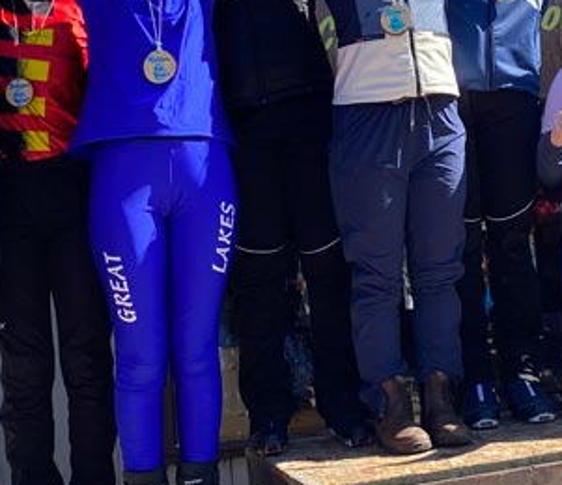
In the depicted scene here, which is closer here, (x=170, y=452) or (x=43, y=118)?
(x=43, y=118)

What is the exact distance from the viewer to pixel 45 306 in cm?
394

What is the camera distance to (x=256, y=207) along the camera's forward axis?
391 cm

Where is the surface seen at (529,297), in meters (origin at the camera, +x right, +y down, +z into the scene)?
(0.84, 0.19, 4.10)

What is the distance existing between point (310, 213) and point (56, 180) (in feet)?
2.69

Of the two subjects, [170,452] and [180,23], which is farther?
[170,452]

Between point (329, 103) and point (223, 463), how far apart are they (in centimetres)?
234

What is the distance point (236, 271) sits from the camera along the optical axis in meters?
3.99

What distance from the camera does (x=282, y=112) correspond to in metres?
3.87

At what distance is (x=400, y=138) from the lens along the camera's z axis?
3.65 meters

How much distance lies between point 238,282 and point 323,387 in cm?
46

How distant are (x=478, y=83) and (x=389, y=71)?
1.58ft

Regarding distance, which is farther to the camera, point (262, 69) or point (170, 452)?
point (170, 452)

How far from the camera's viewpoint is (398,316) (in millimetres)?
3832

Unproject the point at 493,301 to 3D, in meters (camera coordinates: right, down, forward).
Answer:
(0.73, 0.20, 4.15)

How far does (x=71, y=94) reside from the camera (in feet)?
12.8

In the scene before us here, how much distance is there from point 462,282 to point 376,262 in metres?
0.56

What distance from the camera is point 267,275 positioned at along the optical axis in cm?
394

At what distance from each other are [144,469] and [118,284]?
55cm

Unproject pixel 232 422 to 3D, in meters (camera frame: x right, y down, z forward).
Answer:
(-0.22, 0.82, 5.64)

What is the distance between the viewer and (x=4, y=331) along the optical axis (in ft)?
12.8
